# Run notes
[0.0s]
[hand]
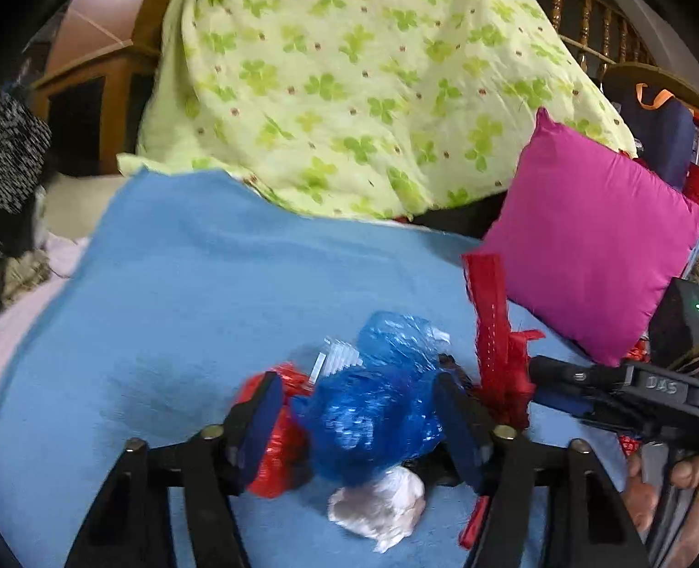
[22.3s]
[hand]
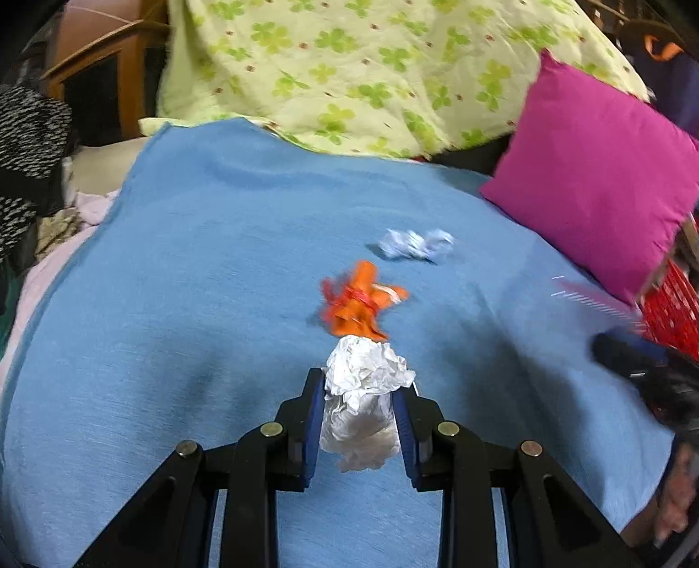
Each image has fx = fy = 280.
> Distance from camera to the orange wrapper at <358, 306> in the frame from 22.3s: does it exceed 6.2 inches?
yep
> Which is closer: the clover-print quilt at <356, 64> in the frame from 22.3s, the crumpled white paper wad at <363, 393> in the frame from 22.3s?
crumpled white paper wad
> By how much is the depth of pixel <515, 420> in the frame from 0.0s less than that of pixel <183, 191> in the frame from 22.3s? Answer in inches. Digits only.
8.9
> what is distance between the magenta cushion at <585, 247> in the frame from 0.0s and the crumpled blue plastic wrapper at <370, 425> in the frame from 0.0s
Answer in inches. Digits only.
17.0
